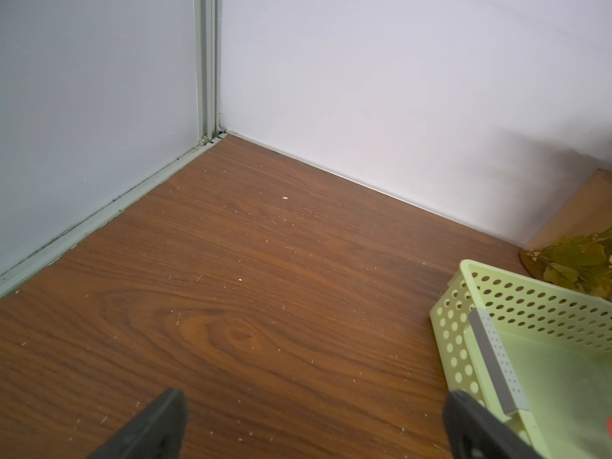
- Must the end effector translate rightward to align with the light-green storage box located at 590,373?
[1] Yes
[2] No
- [1] Yes
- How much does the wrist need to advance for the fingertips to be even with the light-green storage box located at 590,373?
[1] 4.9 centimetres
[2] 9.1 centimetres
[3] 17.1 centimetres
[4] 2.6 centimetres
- [3] 17.1 centimetres
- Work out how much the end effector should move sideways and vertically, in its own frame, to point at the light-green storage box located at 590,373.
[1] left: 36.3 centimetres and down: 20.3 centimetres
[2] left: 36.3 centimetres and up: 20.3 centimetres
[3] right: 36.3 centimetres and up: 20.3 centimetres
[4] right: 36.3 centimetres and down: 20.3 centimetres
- [4] right: 36.3 centimetres and down: 20.3 centimetres
